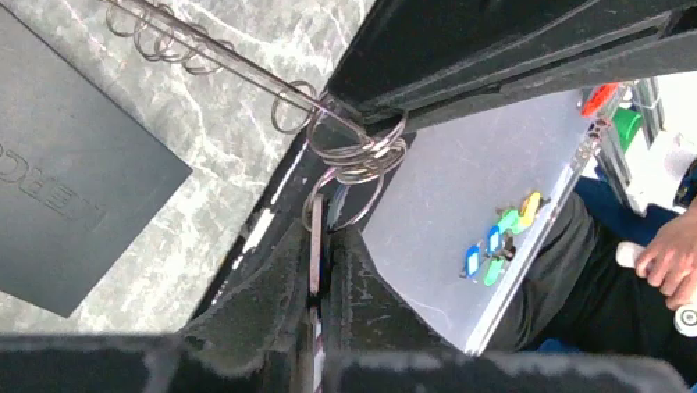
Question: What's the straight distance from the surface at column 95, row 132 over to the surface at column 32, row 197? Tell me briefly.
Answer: 1.6 inches

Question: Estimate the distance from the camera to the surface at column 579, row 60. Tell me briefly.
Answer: Maybe 4.5 inches.

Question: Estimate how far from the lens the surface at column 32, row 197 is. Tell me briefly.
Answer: 10.6 inches.

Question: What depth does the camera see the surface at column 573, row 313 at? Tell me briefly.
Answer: Depth: 43.1 inches.

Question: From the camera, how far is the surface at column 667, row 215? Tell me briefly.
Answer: Looks like 43.4 inches.

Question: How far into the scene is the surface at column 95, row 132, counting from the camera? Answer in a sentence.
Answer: The depth is 11.0 inches.

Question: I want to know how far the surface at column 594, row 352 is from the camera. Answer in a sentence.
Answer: The depth is 42.2 inches.

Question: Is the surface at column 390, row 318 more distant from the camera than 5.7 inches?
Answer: no

